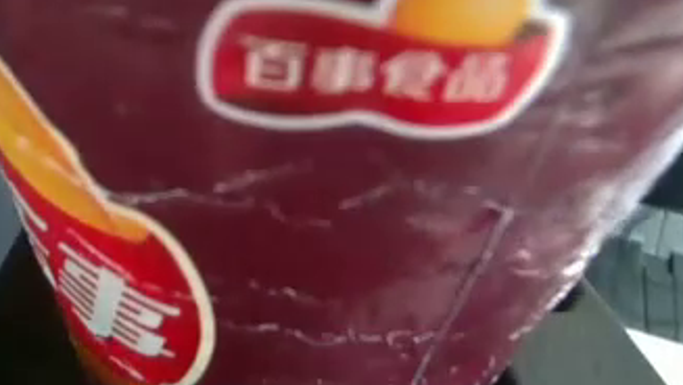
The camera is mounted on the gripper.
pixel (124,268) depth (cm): 5.3
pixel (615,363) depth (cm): 8.3
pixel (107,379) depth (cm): 6.6
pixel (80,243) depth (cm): 5.2
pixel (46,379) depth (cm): 7.0
